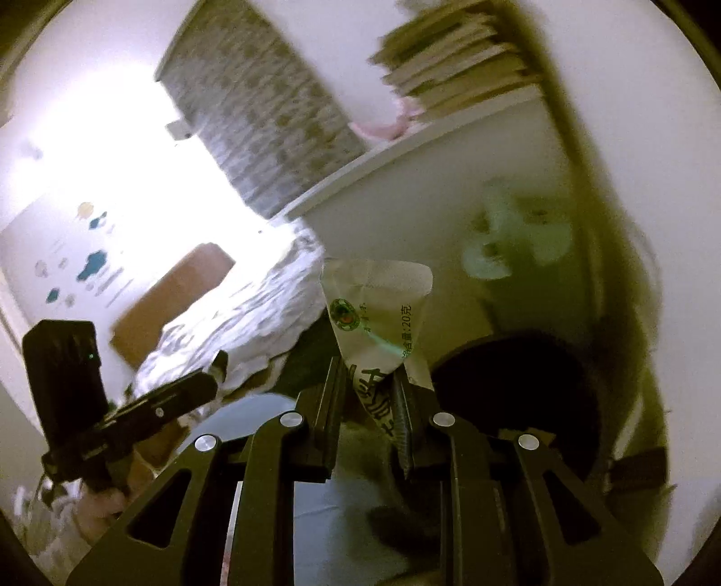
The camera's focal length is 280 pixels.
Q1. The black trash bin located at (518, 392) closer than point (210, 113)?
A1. yes

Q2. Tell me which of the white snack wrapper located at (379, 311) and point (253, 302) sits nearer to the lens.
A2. the white snack wrapper located at (379, 311)

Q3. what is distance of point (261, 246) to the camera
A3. about 2.56 m

